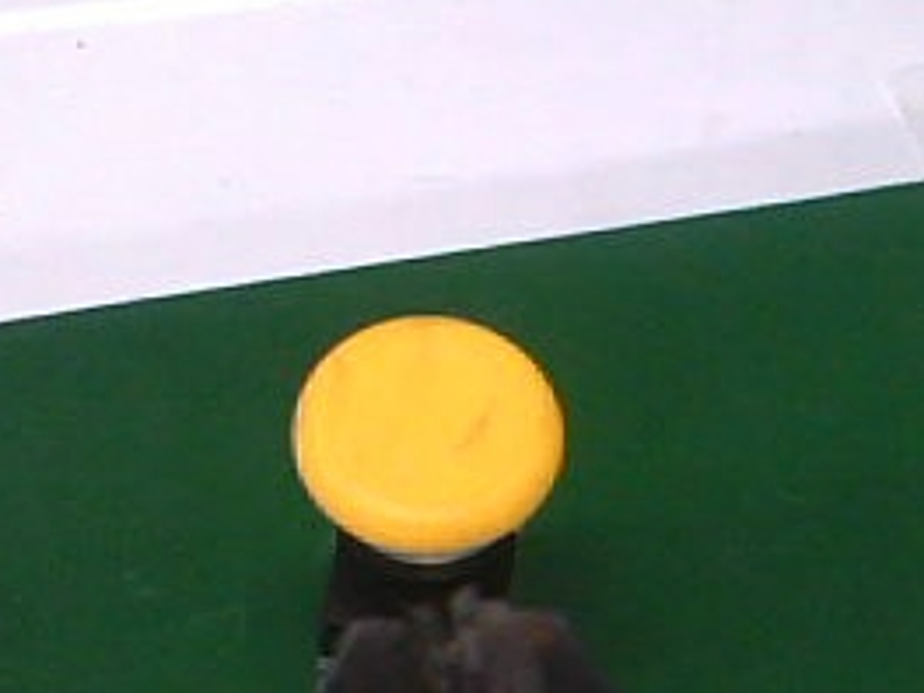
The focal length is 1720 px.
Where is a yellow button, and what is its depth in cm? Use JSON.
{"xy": [428, 425], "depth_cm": 23.6}
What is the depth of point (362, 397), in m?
0.24
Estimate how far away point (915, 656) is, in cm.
30.9
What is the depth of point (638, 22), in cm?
49.4
